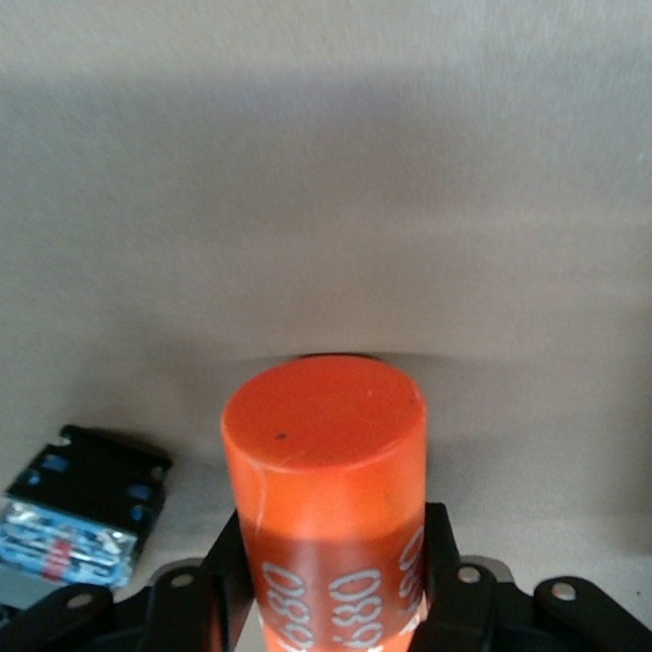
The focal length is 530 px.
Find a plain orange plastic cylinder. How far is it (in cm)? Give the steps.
Location: (323, 433)
Endpoints: (237, 503), (424, 503)
Size in the image = 424 − 237 = 187 px
Physical size ≈ 4.2 cm
Depth = focal length × physical size / size in the image = 530 × 4.2 / 187 = 11.9 cm
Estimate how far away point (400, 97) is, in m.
0.112
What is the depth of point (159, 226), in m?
0.123
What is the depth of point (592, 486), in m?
0.163
